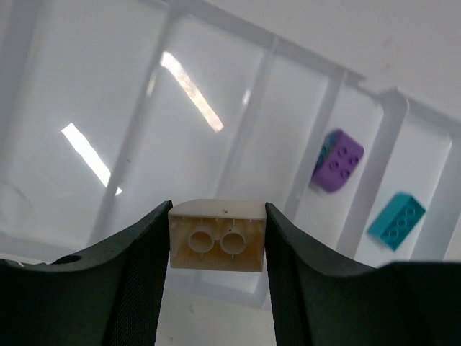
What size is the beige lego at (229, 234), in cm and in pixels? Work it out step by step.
Real size ≈ 4.2 cm
Endpoints: (170, 233), (263, 236)
Size in the image = √((263 - 170)² + (236 - 233)²) = 93 px
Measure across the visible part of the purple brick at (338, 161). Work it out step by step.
Real size ≈ 6.0 cm
Endpoints: (325, 189), (350, 138)
Size in the image = √((350 - 325)² + (189 - 138)²) = 57 px
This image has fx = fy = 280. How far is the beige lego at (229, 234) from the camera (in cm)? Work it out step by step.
Depth = focal length × real size / size in the image = 280 × 4.2 / 93 = 12.6 cm
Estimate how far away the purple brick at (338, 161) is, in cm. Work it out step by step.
Depth = focal length × real size / size in the image = 280 × 6.0 / 57 = 29.5 cm
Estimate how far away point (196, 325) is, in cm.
31.7
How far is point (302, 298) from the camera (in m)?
0.08
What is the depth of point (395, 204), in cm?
33.8
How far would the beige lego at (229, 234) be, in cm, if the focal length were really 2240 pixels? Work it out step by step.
Depth = focal length × real size / size in the image = 2240 × 4.2 / 93 = 101.2 cm
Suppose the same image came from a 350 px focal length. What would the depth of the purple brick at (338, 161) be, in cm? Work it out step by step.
Depth = focal length × real size / size in the image = 350 × 6.0 / 57 = 36.8 cm
